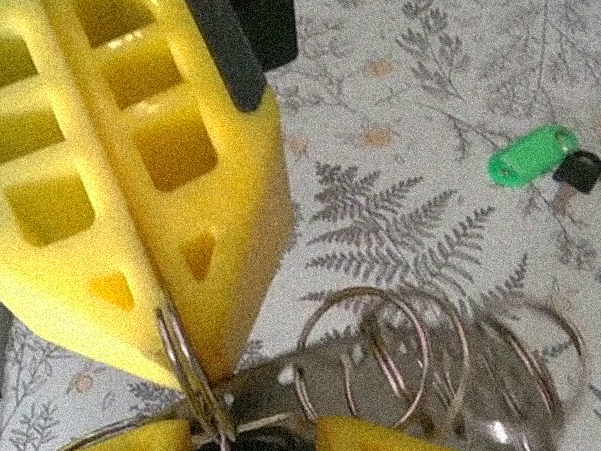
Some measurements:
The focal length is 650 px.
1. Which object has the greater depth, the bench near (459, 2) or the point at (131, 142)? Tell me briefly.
The farther one is the bench near (459, 2).
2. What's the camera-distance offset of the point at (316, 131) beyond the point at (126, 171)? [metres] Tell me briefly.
by 0.270 m
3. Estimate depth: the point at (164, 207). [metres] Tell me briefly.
0.089 m.
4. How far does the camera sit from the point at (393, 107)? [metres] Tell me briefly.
Its depth is about 0.365 m.
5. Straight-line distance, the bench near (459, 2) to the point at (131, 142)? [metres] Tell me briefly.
The distance is about 0.378 m.
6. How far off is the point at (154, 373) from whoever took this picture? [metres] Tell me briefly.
That's 0.089 m.
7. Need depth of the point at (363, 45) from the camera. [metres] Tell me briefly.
Its depth is about 0.401 m.
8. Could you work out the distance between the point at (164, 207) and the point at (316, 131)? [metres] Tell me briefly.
My estimate is 0.276 m.
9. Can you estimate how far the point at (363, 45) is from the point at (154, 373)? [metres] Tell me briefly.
They're about 0.343 m apart.
